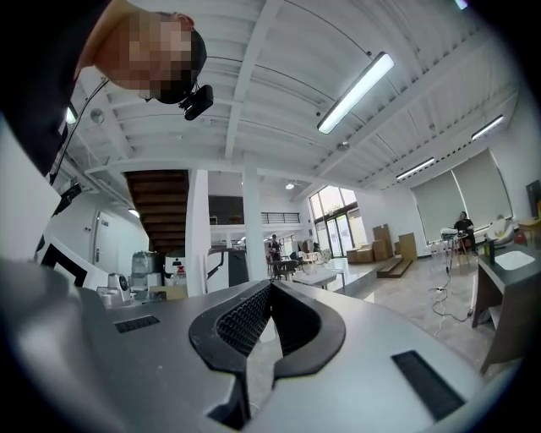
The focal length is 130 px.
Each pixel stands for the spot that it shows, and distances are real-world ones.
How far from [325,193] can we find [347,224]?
1.77m

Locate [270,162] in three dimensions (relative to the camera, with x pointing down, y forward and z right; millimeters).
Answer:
(-995, 2156, -12)

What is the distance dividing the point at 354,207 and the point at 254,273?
5.20m

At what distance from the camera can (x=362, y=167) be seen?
2629 mm

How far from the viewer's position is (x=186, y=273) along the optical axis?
1.42 m

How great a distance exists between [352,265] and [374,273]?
1.10 meters

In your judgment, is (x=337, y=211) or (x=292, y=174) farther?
(x=337, y=211)

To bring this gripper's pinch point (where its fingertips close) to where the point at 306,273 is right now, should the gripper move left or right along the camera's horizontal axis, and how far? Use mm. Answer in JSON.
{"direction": "right", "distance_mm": 577}

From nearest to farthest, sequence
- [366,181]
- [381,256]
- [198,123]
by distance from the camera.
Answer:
[198,123]
[366,181]
[381,256]

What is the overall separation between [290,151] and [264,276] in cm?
203.3

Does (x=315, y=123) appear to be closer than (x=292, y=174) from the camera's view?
Yes

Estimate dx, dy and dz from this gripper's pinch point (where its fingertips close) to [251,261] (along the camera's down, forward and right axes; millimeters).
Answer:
(497, 1480, -251)

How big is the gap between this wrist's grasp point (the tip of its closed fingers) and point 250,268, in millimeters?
1648

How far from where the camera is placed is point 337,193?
17.386 feet

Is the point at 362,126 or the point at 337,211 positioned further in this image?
the point at 337,211

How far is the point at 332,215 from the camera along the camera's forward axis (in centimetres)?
550.9

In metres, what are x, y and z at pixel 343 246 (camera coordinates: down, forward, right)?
(1.279, 5.411, 3.335)

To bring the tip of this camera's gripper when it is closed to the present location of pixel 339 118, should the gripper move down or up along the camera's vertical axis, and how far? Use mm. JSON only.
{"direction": "up", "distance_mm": 1178}

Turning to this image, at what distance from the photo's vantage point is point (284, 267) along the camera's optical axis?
3.15 metres

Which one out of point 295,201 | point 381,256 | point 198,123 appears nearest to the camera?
point 198,123

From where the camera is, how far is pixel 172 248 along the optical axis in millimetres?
2794

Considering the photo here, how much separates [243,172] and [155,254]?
231.9 cm

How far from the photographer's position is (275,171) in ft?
7.16

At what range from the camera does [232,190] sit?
5.61m

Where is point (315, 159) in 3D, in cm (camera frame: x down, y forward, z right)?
(-117.0, 230.8, 86.6)

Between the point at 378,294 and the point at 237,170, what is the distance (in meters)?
3.55

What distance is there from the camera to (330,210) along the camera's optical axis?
555.5 centimetres
